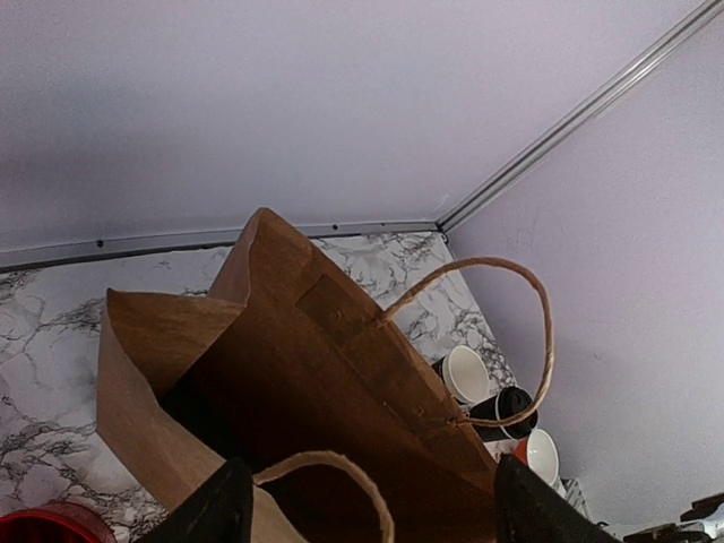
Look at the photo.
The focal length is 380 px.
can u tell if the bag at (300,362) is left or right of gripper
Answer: left
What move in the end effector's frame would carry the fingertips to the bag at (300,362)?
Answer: left 1.9 in / down 2.7 in / forward 5.7 in
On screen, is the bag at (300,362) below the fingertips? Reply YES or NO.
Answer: NO
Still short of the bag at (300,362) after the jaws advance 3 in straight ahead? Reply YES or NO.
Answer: YES
